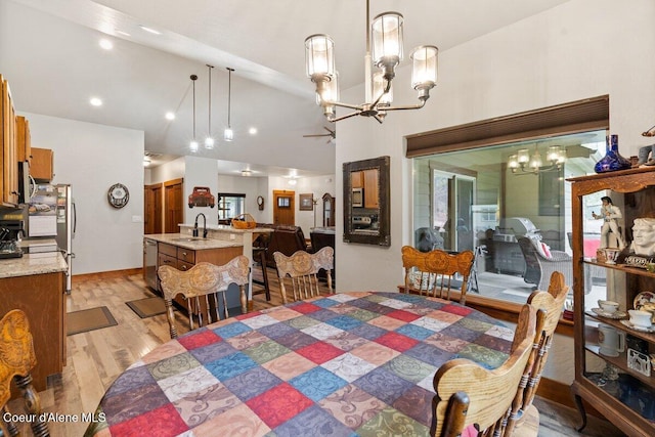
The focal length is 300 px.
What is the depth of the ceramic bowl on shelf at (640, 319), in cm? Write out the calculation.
Opposite edges: (628, 319), (652, 319)
True size ~ 12.2 cm
Apparent size = 652 - 628 = 24 px
Distance from the camera = focal length * true size / apparent size = 300 * 12.2 / 24 = 152.5 cm
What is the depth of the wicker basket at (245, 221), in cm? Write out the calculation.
Opposite edges: (231, 223), (256, 222)
True size ~ 36.9 cm
Apparent size = sqrt((256 - 231)**2 + (223 - 222)**2) = 25 px
Distance from the camera = focal length * true size / apparent size = 300 * 36.9 / 25 = 442.8 cm
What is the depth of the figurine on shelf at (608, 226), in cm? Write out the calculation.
Opposite edges: (602, 196), (615, 248)
True size ~ 31.8 cm
Apparent size = sqrt((615 - 602)**2 + (248 - 196)**2) = 54 px
Distance from the camera = focal length * true size / apparent size = 300 * 31.8 / 54 = 176.7 cm
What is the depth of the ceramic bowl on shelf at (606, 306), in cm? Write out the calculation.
Opposite edges: (597, 302), (618, 306)
True size ~ 13.0 cm
Apparent size = sqrt((618 - 597)**2 + (306 - 302)**2) = 21 px
Distance from the camera = focal length * true size / apparent size = 300 * 13.0 / 21 = 185.7 cm
